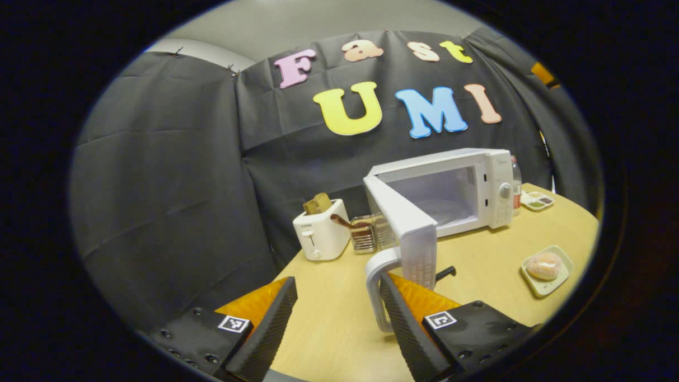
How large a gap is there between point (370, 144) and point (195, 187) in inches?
33.93

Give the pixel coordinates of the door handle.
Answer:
(375, 290)

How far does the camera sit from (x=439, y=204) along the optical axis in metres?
0.594

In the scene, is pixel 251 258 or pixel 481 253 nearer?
pixel 481 253

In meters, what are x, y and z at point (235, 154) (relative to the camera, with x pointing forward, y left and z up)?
(0.843, 0.567, 0.232)

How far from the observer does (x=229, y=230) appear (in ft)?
2.371

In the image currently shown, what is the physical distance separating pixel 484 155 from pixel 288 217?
0.951 metres

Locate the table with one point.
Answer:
(335, 340)

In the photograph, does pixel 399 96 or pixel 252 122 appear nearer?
pixel 399 96

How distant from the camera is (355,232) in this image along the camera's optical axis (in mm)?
549

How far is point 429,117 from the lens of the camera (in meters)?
0.779

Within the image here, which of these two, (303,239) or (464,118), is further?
(464,118)

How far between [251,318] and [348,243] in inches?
24.23

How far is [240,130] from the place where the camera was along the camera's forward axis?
91.3 centimetres

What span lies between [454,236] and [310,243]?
0.462m

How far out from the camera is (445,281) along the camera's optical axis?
0.302m

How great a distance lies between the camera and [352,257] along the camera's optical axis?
550 mm

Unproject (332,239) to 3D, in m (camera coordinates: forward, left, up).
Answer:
(0.549, 0.021, -0.174)

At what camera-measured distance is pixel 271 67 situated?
86.9 centimetres
